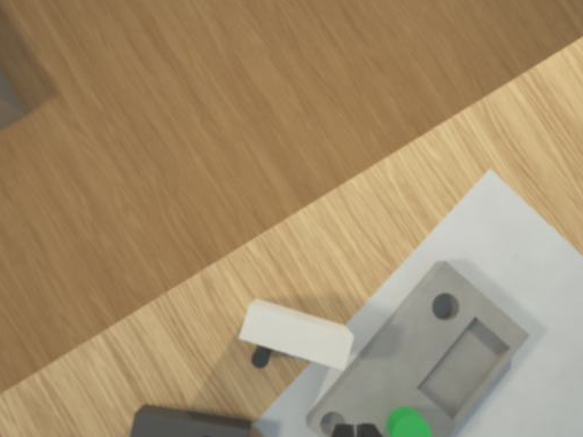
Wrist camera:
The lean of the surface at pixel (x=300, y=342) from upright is 90 deg.
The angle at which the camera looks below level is 83 deg.
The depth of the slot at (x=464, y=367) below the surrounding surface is 0.4 in.
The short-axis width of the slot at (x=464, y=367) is 1.9 in.
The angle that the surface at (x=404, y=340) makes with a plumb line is 90 deg.
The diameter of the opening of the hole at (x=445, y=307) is 1.1 in.
